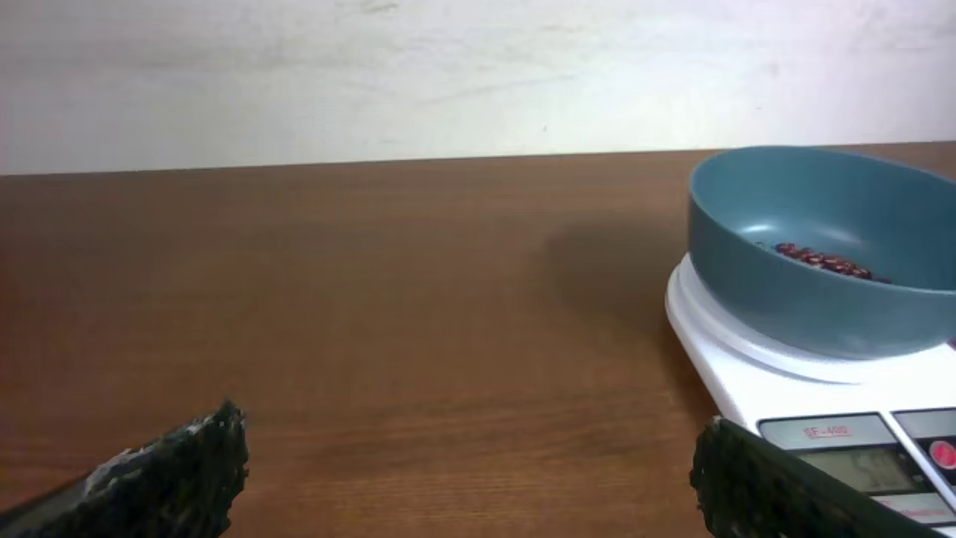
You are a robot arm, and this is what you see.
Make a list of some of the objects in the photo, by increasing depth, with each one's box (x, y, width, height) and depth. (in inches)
1. white digital kitchen scale: [666, 256, 290, 281]; 9.7 in
2. blue bowl: [689, 146, 267, 213]; 12.3 in

